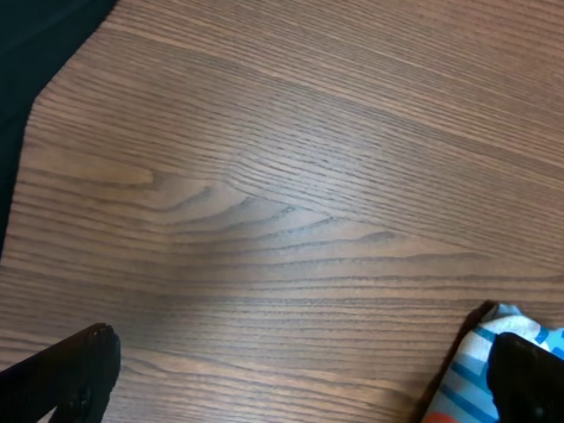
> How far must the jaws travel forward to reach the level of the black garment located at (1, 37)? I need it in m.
0.187 m
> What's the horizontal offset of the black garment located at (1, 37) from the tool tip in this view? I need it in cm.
18.7 cm to the left
